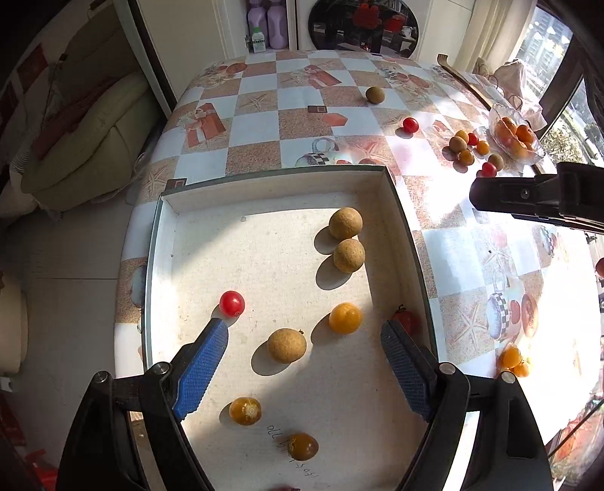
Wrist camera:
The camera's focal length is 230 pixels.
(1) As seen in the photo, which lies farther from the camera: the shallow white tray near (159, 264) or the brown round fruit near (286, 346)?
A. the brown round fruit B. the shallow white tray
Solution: B.
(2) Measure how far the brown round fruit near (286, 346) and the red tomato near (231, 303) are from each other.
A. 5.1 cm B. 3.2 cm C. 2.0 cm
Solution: A.
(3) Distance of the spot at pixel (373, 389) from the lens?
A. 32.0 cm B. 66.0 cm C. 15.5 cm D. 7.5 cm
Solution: C.
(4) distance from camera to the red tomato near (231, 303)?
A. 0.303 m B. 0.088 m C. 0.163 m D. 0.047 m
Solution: C.
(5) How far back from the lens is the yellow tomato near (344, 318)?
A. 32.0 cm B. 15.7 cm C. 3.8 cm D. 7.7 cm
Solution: B.
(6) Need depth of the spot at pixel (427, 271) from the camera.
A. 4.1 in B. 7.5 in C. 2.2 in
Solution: B.
